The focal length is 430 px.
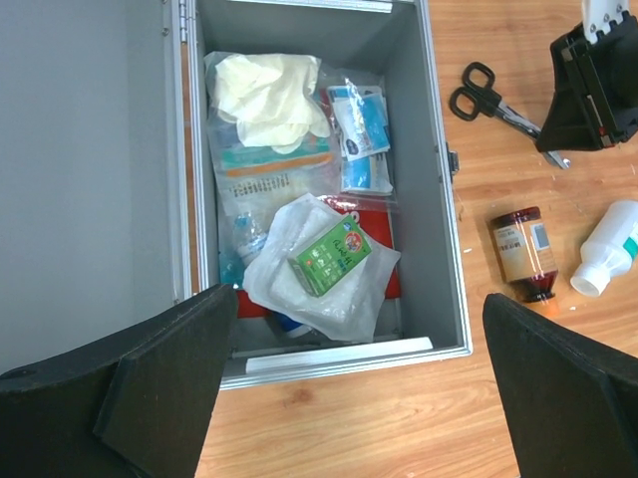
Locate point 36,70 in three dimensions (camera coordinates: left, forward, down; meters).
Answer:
(0.146, 0.237, -0.088)

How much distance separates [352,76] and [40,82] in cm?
22.2

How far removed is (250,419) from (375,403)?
0.103 metres

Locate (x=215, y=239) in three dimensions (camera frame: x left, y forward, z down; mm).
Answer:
(72, 311, 0)

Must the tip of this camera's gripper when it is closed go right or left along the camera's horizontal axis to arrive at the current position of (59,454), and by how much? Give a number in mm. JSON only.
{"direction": "left", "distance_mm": 53}

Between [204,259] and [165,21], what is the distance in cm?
14.4

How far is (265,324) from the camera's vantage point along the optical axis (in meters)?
0.352

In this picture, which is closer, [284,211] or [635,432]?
[635,432]

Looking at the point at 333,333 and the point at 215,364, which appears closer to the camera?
the point at 215,364

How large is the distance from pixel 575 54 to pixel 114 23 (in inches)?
12.62

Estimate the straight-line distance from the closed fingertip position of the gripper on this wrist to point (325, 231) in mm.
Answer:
165

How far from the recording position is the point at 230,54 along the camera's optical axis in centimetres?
32.1

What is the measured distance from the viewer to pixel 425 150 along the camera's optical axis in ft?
0.986

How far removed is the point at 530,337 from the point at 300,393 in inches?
11.01

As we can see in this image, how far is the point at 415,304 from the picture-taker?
0.338 m

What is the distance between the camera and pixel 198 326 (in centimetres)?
12.1

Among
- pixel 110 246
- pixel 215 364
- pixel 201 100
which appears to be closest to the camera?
pixel 215 364

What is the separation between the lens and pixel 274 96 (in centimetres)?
32.3

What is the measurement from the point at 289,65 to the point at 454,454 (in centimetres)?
35.1

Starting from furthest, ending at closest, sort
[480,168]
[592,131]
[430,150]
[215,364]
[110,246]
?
[480,168] > [592,131] > [430,150] > [110,246] > [215,364]

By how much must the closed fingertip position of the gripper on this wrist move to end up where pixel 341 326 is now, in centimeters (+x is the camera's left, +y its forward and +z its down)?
(-0.4, 17.1, 4.5)

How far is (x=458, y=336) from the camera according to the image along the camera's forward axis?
0.866 ft

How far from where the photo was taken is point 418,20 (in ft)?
0.973

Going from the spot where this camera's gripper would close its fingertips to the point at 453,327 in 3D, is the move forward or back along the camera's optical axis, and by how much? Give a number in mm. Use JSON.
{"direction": "forward", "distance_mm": 121}

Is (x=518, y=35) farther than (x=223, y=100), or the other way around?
(x=518, y=35)

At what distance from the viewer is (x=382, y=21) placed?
0.313 metres

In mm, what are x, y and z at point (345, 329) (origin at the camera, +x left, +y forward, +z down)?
(-20, 321, 67)
